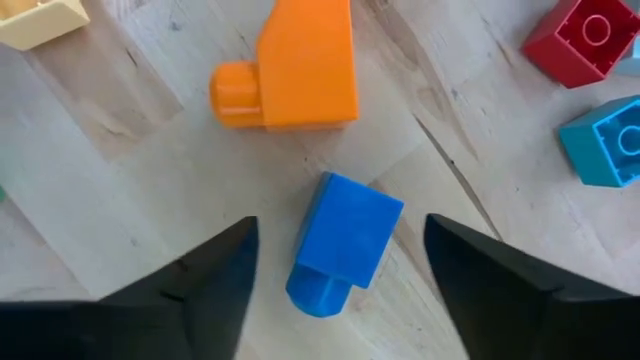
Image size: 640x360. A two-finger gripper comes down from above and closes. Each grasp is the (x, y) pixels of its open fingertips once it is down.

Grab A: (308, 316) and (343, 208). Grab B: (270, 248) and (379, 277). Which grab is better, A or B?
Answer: B

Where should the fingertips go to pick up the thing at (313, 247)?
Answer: [[278, 219], [385, 262]]

